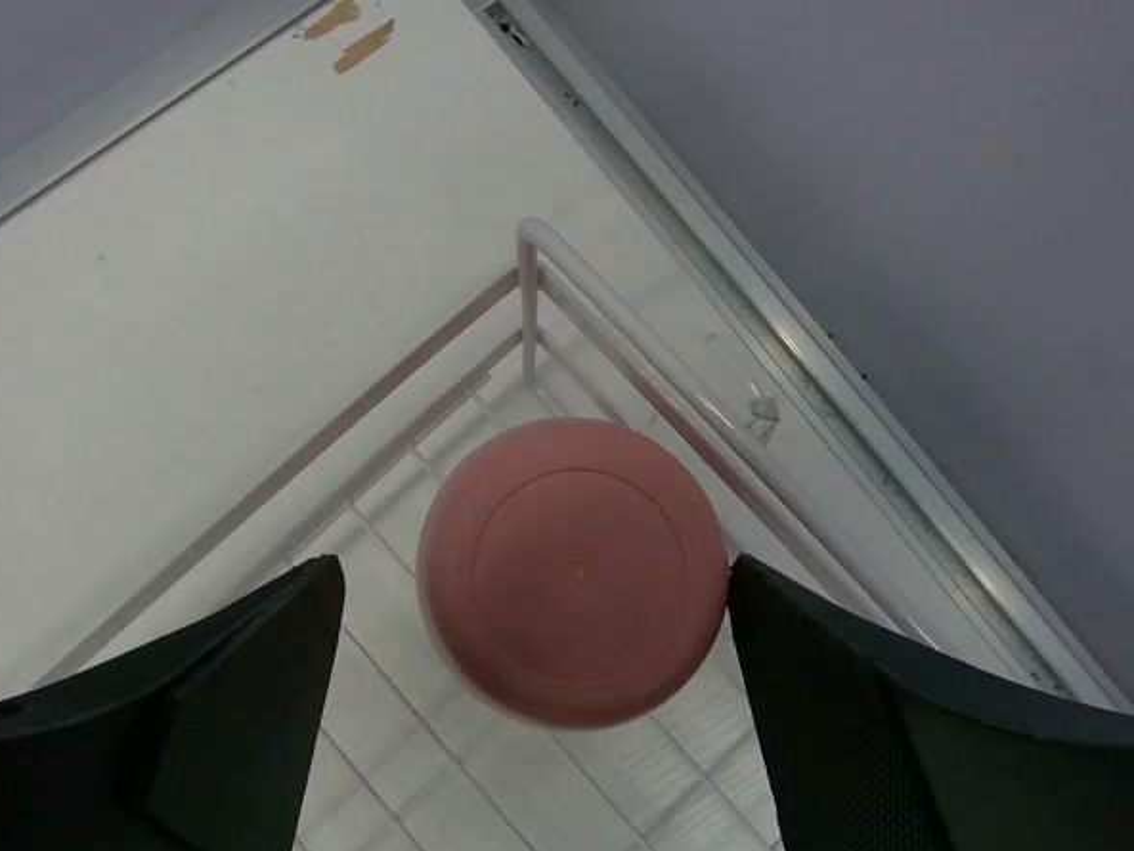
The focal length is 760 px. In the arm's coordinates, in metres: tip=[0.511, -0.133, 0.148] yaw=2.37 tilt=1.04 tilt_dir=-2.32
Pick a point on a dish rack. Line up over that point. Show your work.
Dish rack: pixel (448, 807)
Going straight down, the gripper lands at: (530, 561)
Error right in the image ≈ -0.034 m
Error up in the image ≈ -0.083 m
Image right, in the arm's axes = (cos(yaw), sin(yaw)) = (cos(2.37), sin(2.37)) = (-0.717, 0.697)
Image up, in the arm's axes = (-sin(yaw), cos(yaw)) = (-0.697, -0.717)
Move = error right × image right + error up × image up = -0.034 × (-0.717, 0.697) + (-0.083) × (-0.697, -0.717) = (0.082, 0.036) m
New position = tip + move = (0.511, -0.133) + (0.082, 0.036) = (0.593, -0.097) m
Length of the move = √(0.082² + 0.036²) = 0.090 m
Lined up before the move (within 0.02 m)? 0.090 ≥ 0.02, so no
